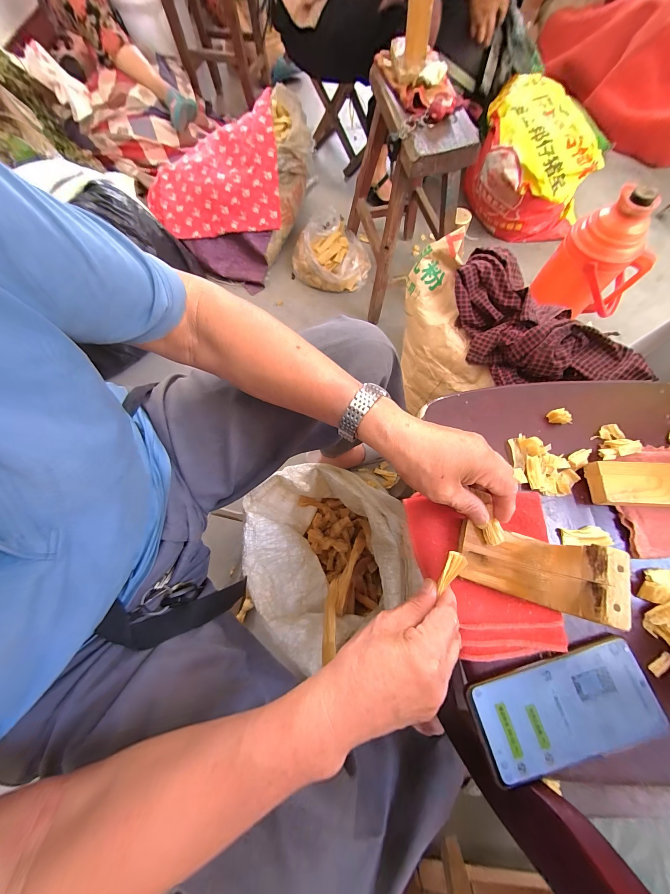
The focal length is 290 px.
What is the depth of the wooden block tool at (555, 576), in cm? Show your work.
Edge pixels: (459, 541), (630, 594)
Physical span parallel to the image plane: about 16.4 cm
Span in pixels = sqrt((630 - 459)^2 + (594 - 541)^2) = 179 px
Distance = focal length * physical span / span in pixels = 290 * 16.4 / 179 = 26.6 cm
